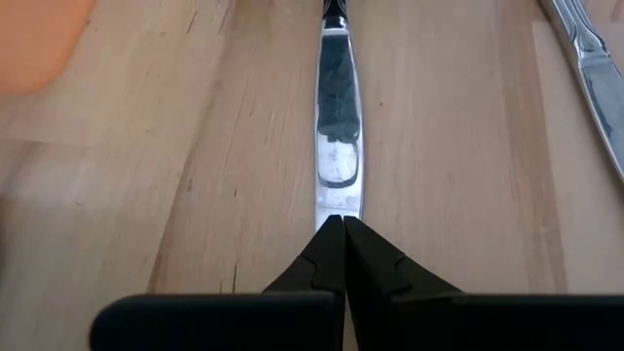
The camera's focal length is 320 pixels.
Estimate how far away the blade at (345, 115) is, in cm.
12.3
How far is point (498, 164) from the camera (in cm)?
11.9
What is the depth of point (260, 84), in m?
0.139
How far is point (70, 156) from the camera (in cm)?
13.4
